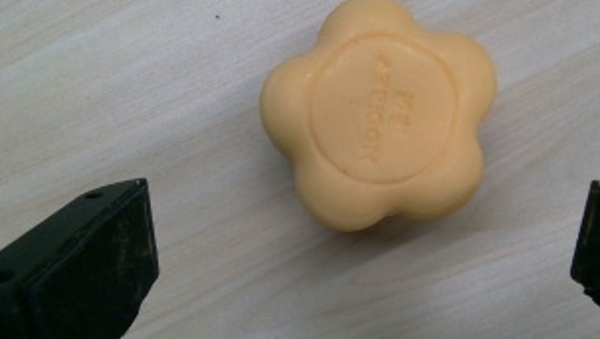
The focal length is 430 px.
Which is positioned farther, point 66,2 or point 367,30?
point 66,2

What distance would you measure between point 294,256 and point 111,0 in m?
0.109

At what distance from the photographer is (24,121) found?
16.0 centimetres

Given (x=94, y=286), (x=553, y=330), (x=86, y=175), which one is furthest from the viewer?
(x=86, y=175)

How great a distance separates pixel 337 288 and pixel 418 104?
69 millimetres

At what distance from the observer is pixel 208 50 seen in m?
0.153

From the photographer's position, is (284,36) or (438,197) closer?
(438,197)

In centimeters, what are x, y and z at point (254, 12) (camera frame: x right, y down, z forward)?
(-1.5, -5.3, 15.2)

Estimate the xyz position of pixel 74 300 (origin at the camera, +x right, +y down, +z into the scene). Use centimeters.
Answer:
(-3.5, 2.0, 6.8)

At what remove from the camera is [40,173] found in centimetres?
15.9

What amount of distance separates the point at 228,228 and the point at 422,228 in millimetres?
66

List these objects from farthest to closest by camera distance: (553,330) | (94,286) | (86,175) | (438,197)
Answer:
(86,175), (553,330), (438,197), (94,286)

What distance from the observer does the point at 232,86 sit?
0.152 metres

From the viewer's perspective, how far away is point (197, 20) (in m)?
0.154

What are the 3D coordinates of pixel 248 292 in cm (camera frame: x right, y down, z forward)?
(-1.8, 4.2, 14.8)

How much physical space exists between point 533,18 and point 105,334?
152 millimetres

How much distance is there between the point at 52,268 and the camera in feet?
0.213

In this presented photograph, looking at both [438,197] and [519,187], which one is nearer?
[438,197]

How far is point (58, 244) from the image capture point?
6.9 cm

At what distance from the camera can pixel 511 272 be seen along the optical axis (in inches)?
5.42

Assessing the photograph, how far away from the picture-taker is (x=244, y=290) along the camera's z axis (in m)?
0.148

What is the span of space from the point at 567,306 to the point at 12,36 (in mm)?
214

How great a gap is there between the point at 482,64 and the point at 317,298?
90mm
